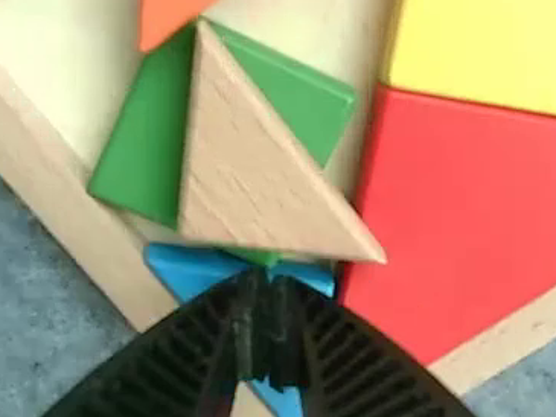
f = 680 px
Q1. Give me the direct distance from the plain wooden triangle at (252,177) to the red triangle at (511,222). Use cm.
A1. 4.7 centimeters

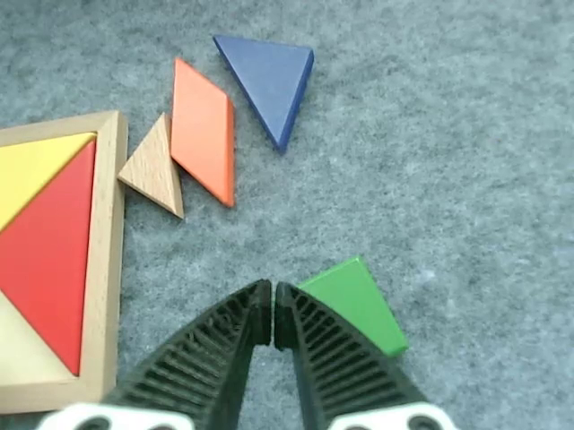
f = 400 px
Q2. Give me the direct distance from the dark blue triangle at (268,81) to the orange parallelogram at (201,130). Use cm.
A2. 3.5 centimeters

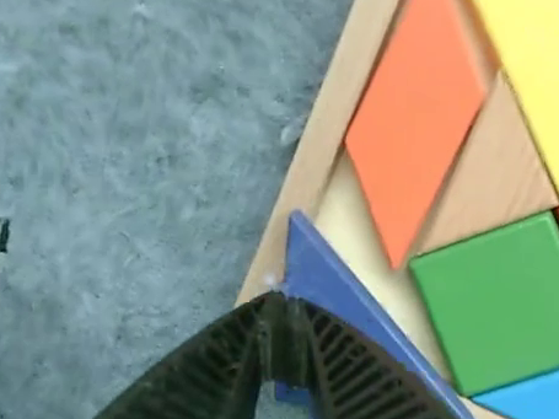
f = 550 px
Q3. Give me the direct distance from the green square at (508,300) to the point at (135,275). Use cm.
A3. 10.0 centimeters

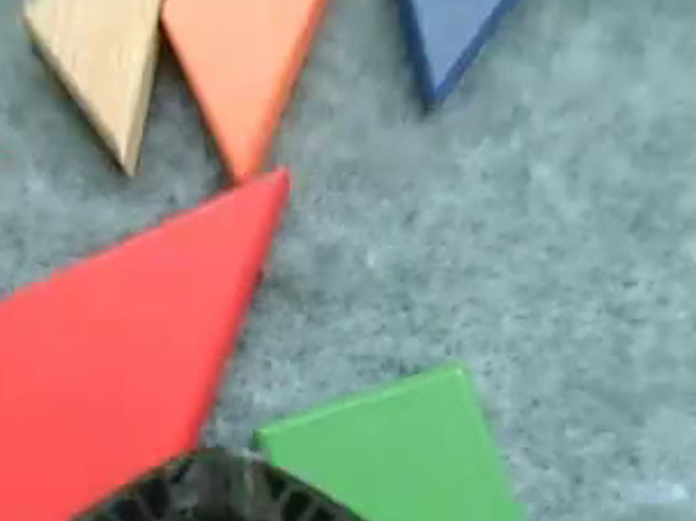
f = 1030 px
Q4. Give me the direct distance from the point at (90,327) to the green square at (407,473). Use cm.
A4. 5.4 centimeters

